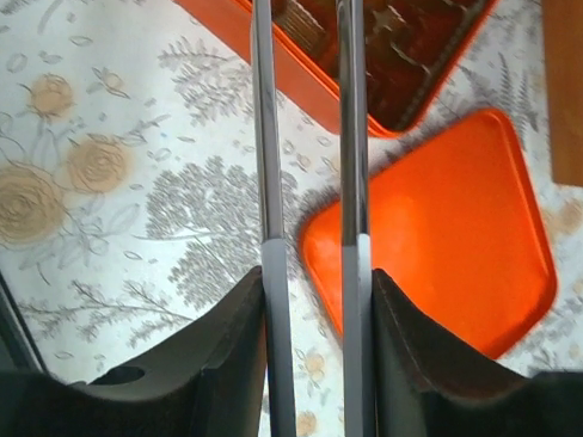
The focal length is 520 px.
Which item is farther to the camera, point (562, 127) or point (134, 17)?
point (562, 127)

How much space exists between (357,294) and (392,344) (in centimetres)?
2.7

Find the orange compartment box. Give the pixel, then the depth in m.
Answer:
[213, 10], 0.254 m

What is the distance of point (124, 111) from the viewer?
10.63 inches

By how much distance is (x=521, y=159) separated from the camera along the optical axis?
0.373 m

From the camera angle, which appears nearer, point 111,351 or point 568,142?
point 111,351

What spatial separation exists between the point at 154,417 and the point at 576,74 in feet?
1.303

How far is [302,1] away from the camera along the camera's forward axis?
0.949 feet

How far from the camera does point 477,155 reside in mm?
364

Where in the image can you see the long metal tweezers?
(345,98)

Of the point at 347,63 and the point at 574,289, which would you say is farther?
the point at 574,289

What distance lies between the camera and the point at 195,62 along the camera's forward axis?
0.916 feet

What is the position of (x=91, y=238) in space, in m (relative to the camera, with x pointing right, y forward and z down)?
(-0.103, 0.274, 0.010)

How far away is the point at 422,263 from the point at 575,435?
1.091 ft

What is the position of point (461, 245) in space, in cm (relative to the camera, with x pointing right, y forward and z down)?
(12.6, 37.2, 2.0)

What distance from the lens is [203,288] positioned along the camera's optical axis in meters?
0.303

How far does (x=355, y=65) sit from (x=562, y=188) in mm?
346

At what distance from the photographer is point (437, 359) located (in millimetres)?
82

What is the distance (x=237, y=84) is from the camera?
290mm
